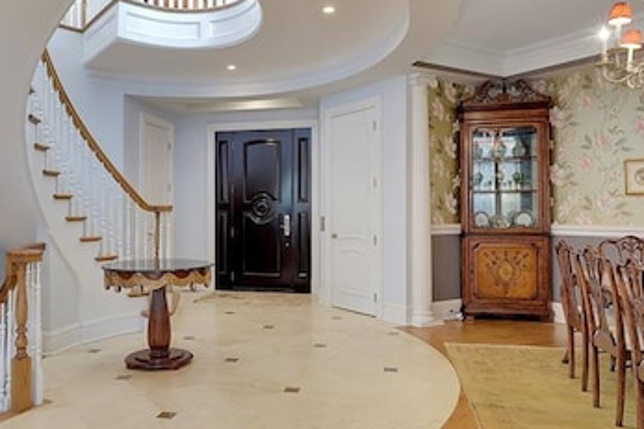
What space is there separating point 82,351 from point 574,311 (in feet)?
12.5

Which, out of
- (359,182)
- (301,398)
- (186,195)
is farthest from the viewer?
(186,195)

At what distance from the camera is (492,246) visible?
612 cm

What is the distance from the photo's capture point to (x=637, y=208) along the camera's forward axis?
18.6 ft

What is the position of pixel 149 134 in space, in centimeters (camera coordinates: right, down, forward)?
(-224, -103, 681)

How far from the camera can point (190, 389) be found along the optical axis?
364cm

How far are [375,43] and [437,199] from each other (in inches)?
72.6

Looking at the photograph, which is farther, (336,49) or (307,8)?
(336,49)

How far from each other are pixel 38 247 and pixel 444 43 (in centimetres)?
408

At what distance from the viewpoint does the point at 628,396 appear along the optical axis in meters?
3.89

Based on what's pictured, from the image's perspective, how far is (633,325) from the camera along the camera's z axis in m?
2.93

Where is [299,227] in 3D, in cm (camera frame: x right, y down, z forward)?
(-34, 17, 750)

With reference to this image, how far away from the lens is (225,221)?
764cm

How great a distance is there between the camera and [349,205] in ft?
21.3

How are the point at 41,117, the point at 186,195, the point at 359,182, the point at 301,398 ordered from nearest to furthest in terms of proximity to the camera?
the point at 301,398, the point at 41,117, the point at 359,182, the point at 186,195

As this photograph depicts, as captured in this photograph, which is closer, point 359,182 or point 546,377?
point 546,377

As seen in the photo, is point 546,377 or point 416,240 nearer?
point 546,377

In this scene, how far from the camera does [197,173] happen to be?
297 inches

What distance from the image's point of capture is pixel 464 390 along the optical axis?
388 cm

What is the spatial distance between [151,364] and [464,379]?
2267mm

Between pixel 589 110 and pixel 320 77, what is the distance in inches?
108

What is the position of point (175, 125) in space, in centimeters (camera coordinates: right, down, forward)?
(-208, -126, 746)

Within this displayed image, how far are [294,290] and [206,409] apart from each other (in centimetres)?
430
